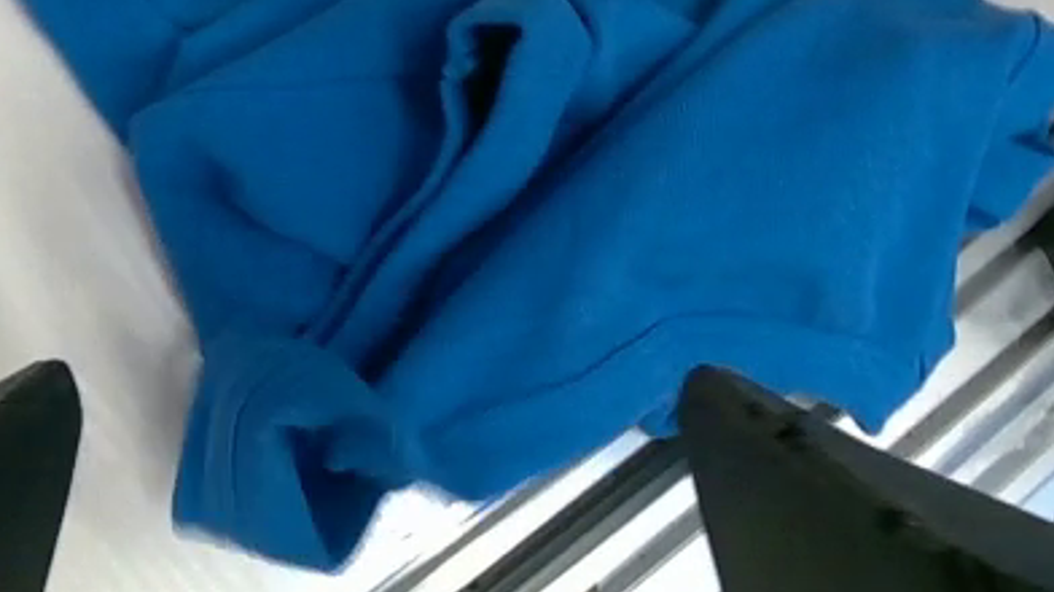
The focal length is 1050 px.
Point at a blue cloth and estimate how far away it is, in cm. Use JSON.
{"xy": [496, 160], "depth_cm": 26.9}
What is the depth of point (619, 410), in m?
0.283
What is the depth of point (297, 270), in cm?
28.6
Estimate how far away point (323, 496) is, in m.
0.249
